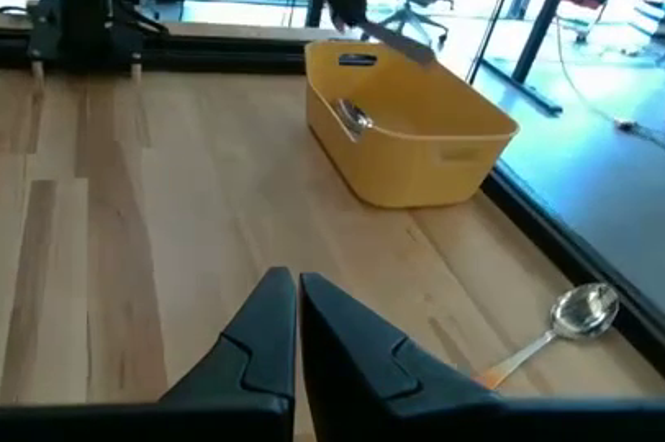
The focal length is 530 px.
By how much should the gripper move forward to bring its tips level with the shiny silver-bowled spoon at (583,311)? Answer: Ignoring sideways offset, the shiny silver-bowled spoon at (583,311) is ahead of the fingertips along the gripper's axis by 224 mm.
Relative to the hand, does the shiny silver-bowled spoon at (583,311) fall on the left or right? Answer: Relative to the gripper, the shiny silver-bowled spoon at (583,311) is on the right.
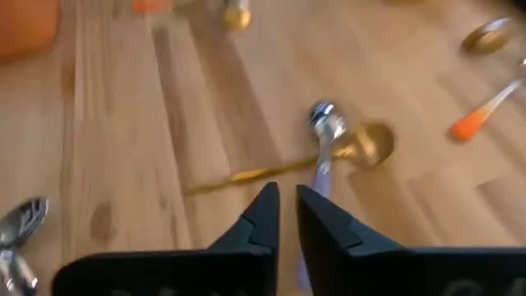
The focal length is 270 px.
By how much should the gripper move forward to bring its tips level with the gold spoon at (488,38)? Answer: Ignoring sideways offset, the gold spoon at (488,38) is ahead of the fingertips along the gripper's axis by 190 mm.
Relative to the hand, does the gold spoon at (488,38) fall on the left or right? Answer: Relative to the gripper, the gold spoon at (488,38) is on the right.
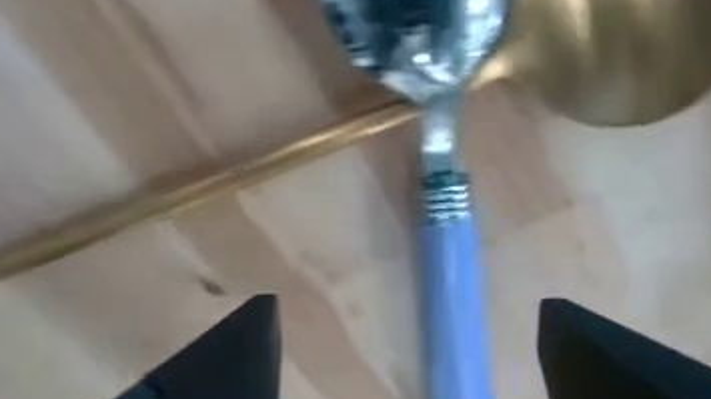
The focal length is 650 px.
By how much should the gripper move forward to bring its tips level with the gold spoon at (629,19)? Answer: Ignoring sideways offset, the gold spoon at (629,19) is ahead of the fingertips along the gripper's axis by 30 mm.
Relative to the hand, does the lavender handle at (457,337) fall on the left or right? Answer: Relative to the gripper, the lavender handle at (457,337) is on the right.
